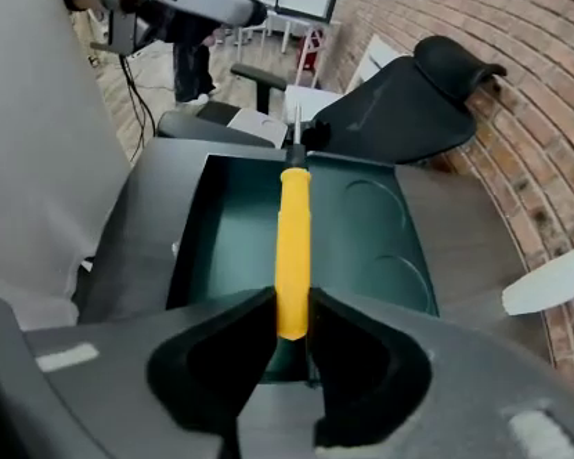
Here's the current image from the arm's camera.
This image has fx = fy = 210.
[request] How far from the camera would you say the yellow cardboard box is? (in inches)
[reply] No yellow cardboard box in view, so I can't say.
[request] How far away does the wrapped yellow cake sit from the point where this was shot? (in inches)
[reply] I'd need a view that shows the wrapped yellow cake, and this one doesn't.
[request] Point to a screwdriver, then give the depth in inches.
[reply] x=291, y=235, 4.7 inches
